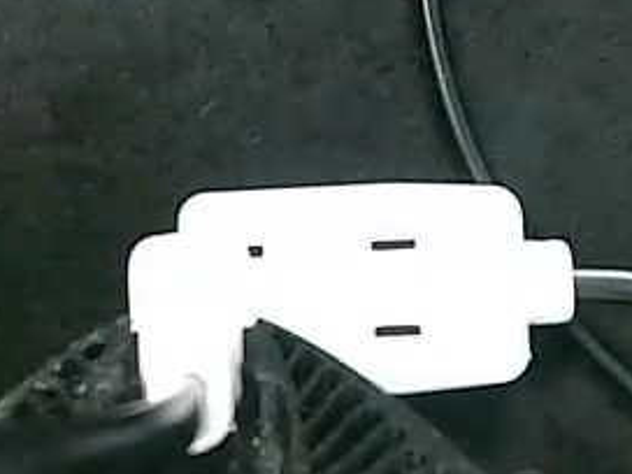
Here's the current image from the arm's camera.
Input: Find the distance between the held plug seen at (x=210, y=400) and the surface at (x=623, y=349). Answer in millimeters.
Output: 72 millimetres
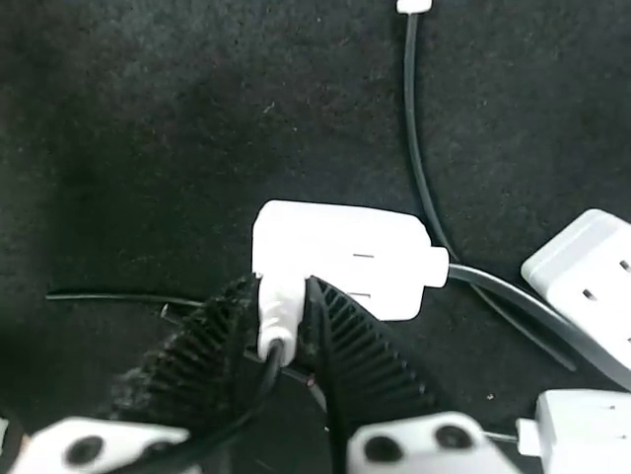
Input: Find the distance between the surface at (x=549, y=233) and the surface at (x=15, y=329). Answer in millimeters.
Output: 174 millimetres
